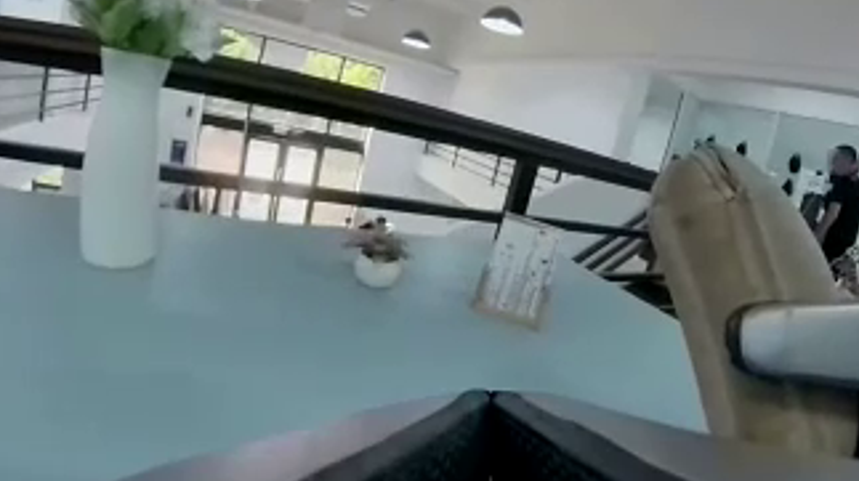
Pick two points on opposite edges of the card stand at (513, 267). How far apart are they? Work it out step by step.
True span ≈ 9.7 cm
Opposite edges: (487, 258), (552, 282)
Apparent span = √((552 - 487)² + (282 - 258)²) = 69 px
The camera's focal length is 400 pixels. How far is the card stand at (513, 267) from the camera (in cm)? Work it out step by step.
Distance = focal length × true span / apparent span = 400 × 9.7 / 69 = 56.2 cm
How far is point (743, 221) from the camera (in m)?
0.14
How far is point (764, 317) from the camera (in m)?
0.12
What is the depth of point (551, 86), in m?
5.38
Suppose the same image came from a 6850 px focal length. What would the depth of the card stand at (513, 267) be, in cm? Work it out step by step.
Distance = focal length × true span / apparent span = 6850 × 9.7 / 69 = 963.0 cm
